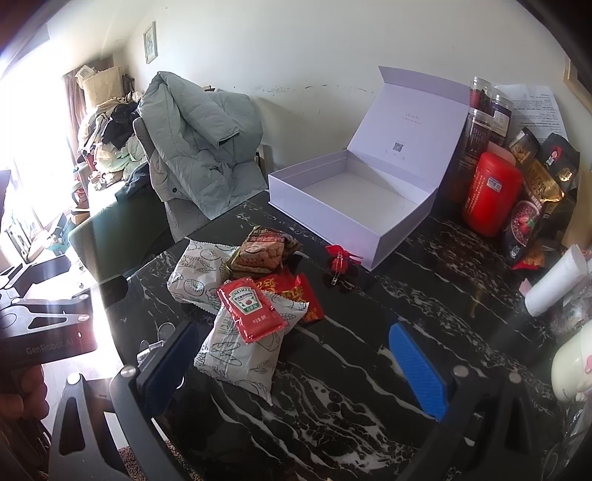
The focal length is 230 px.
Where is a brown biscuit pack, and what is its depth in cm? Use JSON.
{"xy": [265, 249], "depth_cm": 25.5}
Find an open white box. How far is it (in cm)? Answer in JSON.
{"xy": [355, 221], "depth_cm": 27.2}
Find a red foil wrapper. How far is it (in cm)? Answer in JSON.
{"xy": [299, 296], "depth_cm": 22.8}
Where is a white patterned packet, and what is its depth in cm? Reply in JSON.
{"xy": [241, 355], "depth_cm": 17.2}
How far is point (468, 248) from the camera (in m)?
0.32
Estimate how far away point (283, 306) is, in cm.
20.5
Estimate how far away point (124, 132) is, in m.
1.37
